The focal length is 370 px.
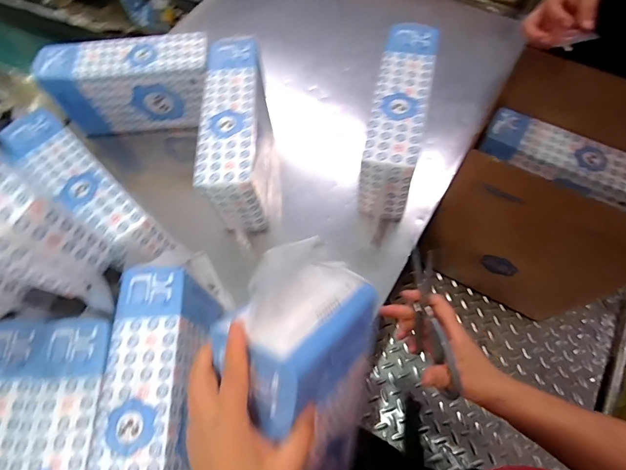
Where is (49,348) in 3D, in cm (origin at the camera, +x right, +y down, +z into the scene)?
(-33.5, 14.4, 47.4)

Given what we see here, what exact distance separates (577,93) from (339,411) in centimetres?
71.9

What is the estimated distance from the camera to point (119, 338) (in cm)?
47.4

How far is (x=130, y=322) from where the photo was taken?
1.593ft

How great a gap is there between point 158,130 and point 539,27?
0.730 meters

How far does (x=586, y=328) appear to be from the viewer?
91.7 cm

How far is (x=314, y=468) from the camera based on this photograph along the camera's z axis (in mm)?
351

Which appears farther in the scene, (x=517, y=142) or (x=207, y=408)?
(x=517, y=142)

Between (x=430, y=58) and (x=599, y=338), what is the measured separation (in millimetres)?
786

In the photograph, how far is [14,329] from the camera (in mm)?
489

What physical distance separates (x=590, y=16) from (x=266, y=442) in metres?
0.636

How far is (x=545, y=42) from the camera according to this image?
50.6 cm

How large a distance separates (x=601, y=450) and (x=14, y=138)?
903 millimetres

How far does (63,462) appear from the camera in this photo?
1.356 feet

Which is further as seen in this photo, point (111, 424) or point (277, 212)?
point (277, 212)

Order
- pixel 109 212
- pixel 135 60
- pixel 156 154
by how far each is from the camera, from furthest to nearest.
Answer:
pixel 156 154 → pixel 135 60 → pixel 109 212

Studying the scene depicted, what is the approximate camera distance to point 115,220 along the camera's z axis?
0.548 m

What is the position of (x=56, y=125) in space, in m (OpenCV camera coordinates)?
(-0.435, -0.186, 0.633)

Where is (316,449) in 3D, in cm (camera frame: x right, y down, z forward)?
(0.3, 19.7, 34.3)

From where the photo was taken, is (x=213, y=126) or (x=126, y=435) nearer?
(x=126, y=435)

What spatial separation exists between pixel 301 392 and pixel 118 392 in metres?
0.293

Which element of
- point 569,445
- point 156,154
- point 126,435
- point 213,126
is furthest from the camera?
point 156,154

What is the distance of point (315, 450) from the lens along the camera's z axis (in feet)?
1.125
